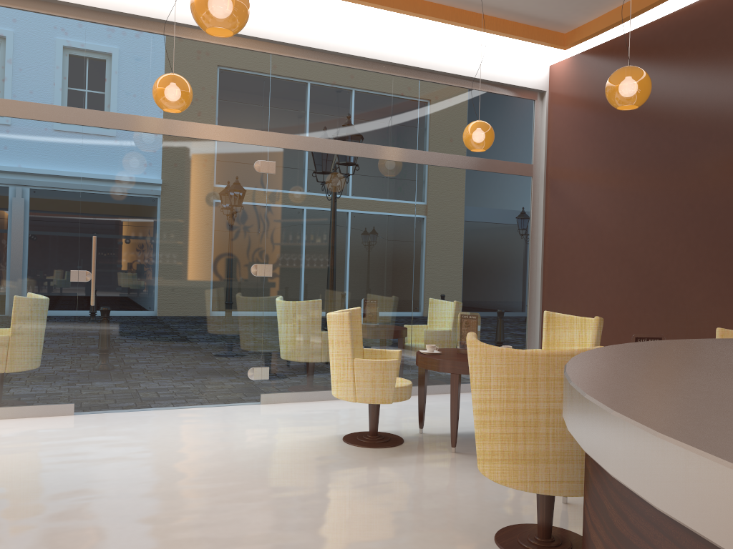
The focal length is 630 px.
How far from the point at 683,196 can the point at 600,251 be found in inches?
43.5

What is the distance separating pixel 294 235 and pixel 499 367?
3732 millimetres

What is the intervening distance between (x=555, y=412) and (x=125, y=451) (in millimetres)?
3094

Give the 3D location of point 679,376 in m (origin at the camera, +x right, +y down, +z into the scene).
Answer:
(0.66, 0.22, 1.34)

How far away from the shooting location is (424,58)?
6.74m

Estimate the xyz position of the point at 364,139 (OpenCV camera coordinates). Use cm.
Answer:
(-2, -140, 656)

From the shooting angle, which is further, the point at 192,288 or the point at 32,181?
the point at 192,288

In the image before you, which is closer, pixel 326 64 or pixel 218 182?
pixel 218 182

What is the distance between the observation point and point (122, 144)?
560 centimetres

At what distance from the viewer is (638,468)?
2.87ft

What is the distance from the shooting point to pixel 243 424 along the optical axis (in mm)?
5330

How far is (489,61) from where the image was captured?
708 centimetres

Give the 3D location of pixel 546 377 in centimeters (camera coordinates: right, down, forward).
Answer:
(78, 44, 273)

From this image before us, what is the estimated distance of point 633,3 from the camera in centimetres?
605

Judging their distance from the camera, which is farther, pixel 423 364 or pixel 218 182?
pixel 218 182

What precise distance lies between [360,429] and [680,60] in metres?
4.37

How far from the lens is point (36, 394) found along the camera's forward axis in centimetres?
534

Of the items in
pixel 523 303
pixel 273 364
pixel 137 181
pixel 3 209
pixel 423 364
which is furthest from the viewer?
pixel 523 303

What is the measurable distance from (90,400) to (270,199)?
2.43 meters

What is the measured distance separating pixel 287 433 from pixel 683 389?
4.21 meters

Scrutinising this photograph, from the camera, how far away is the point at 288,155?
6229mm

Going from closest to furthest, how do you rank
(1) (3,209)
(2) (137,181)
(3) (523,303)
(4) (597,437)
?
(4) (597,437) → (1) (3,209) → (2) (137,181) → (3) (523,303)

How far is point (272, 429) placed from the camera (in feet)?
17.0
